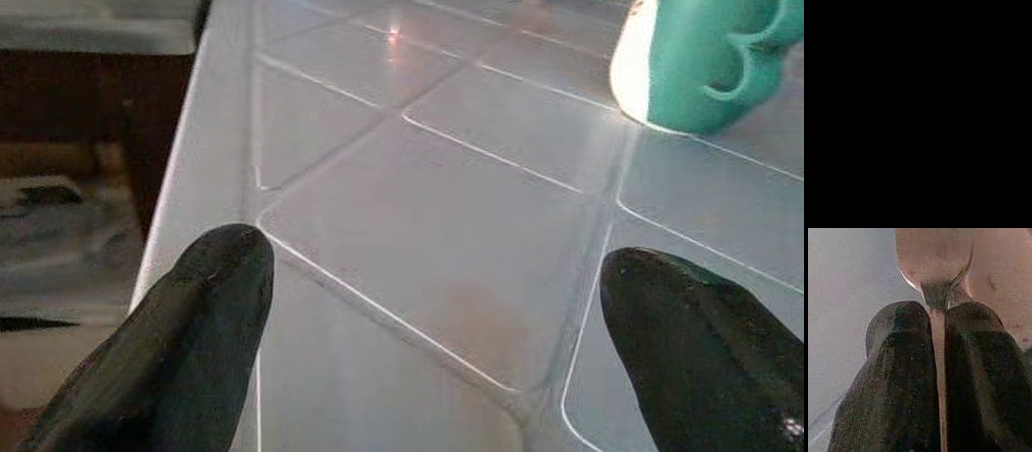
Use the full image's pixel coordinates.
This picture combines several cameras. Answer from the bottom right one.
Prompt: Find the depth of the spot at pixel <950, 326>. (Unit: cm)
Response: About 9cm.

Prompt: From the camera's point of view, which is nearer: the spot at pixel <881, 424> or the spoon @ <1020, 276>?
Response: It looks like the spot at pixel <881, 424> is nearer.

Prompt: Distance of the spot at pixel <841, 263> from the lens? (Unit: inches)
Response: 7in, roughly.

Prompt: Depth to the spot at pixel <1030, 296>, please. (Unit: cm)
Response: I'd estimate 12cm.

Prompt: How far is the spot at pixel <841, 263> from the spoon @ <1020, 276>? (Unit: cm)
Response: Straight line: 8cm.

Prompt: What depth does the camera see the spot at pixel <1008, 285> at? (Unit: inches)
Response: Somewhere near 5in.

